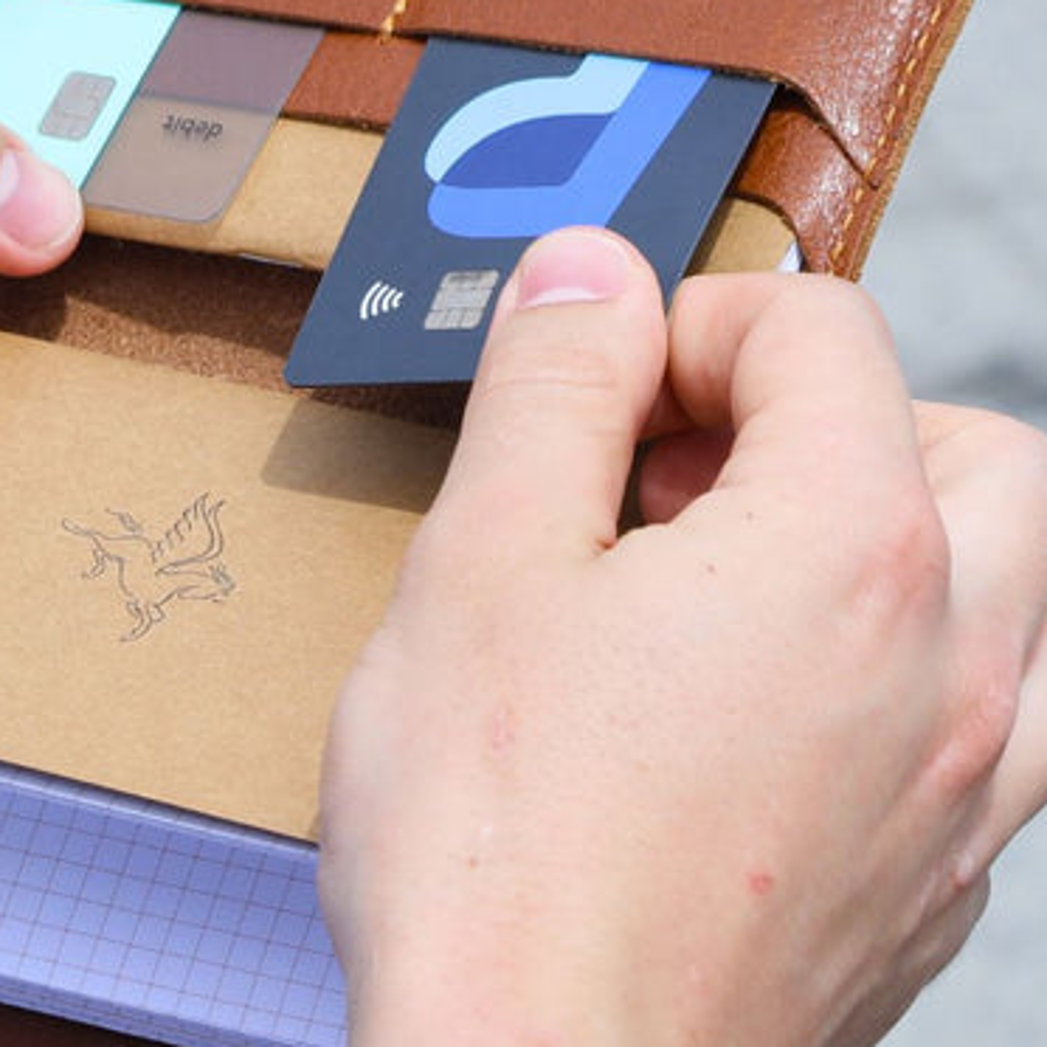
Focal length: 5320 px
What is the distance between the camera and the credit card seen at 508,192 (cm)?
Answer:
58.7
